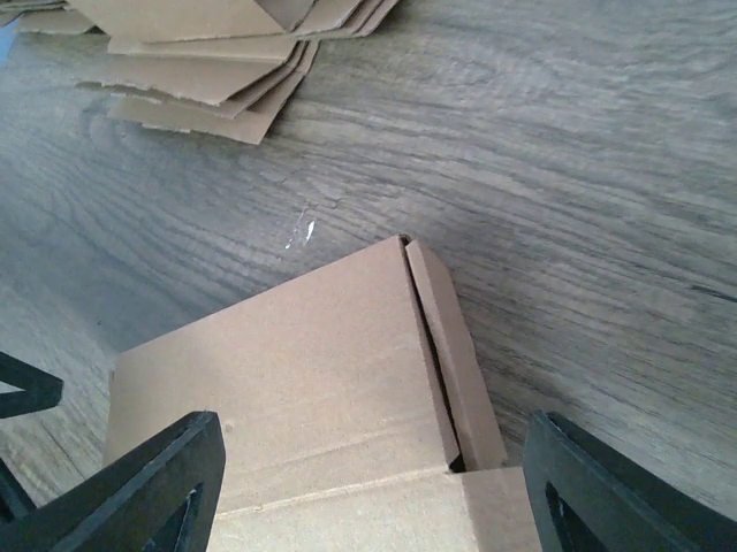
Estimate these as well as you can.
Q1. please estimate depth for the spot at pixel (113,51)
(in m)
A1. 0.398

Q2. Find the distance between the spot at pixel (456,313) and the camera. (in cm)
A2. 20.0

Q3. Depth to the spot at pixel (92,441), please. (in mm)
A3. 312

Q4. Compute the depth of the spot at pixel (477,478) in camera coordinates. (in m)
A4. 0.141

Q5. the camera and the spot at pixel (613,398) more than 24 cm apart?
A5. nope

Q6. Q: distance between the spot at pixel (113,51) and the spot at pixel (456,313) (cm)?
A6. 39.8

